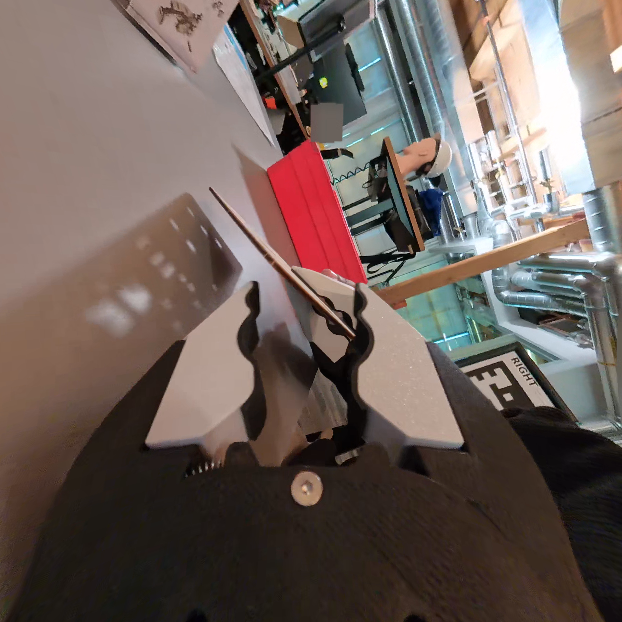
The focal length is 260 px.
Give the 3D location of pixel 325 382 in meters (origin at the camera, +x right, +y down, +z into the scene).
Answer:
(0.037, 0.186, 0.682)

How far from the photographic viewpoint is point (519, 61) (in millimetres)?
3275

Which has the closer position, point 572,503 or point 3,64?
point 3,64

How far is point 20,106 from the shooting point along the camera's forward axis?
0.372 feet

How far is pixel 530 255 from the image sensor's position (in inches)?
104.98

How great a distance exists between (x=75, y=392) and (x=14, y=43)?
0.535ft

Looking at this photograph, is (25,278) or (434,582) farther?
(25,278)

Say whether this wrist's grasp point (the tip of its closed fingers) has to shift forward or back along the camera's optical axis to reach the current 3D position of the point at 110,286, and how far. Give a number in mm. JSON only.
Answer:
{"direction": "back", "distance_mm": 28}

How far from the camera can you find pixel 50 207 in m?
0.111

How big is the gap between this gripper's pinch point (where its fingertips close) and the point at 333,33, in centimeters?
146.1

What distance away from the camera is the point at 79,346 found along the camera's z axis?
0.104 meters

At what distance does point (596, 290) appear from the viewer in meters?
2.176

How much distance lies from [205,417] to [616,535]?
0.328 m

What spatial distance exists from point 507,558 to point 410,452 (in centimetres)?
2.3

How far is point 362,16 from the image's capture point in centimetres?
110.0

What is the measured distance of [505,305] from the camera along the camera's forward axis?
411.6cm

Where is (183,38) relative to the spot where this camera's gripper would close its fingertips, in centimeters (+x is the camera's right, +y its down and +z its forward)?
(-12.6, -25.6, 10.5)

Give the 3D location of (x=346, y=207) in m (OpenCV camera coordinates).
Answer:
(0.462, -1.355, 3.428)

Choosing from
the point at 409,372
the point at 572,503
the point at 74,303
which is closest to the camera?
the point at 409,372

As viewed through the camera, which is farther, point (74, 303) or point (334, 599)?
point (74, 303)

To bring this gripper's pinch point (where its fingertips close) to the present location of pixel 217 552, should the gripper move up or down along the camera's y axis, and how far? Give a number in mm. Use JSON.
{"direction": "down", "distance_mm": 54}

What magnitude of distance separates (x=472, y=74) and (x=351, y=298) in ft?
18.512

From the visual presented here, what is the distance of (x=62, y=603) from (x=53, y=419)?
0.072 meters

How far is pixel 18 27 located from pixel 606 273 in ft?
10.039

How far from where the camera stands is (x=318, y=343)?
0.232m

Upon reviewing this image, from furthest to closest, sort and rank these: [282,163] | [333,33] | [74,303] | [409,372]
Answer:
[333,33], [282,163], [74,303], [409,372]

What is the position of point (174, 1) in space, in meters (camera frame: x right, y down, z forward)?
(-0.121, -0.275, 0.231)
